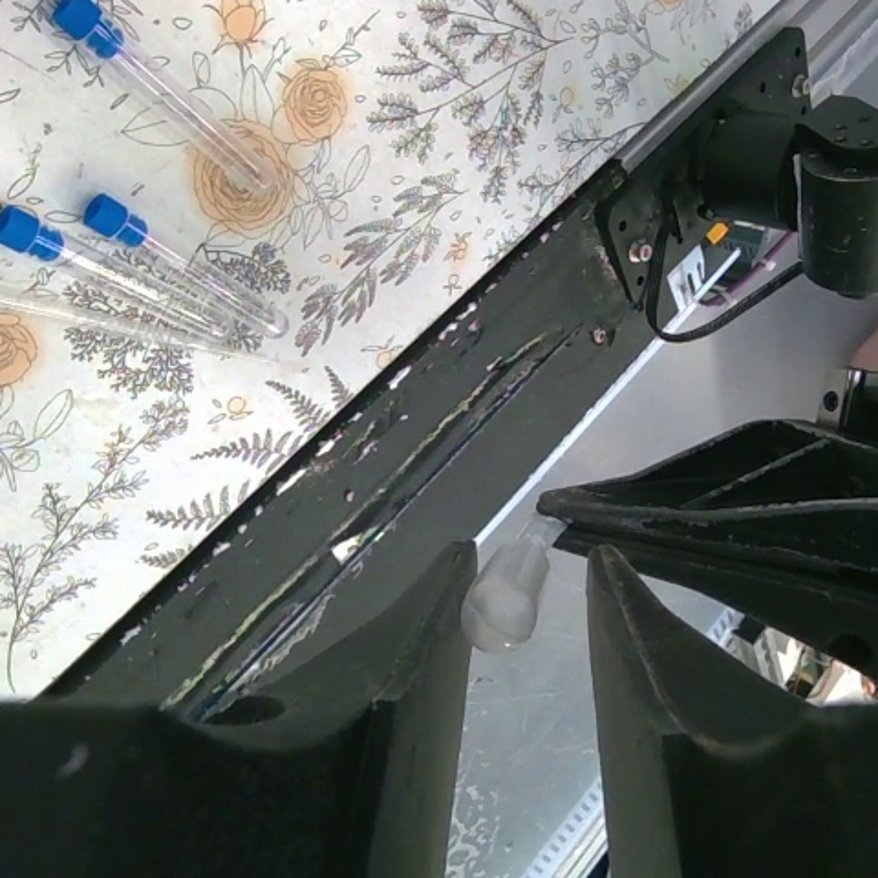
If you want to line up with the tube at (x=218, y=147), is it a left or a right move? Left.
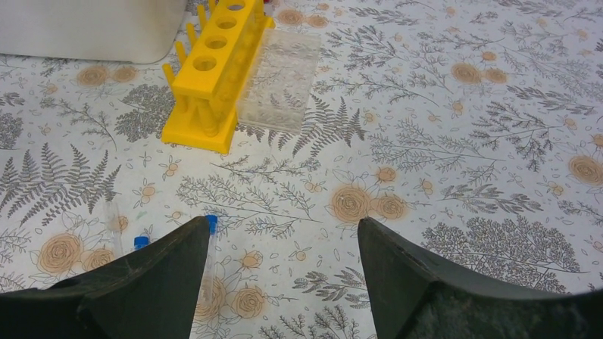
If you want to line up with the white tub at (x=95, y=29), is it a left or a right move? Left.
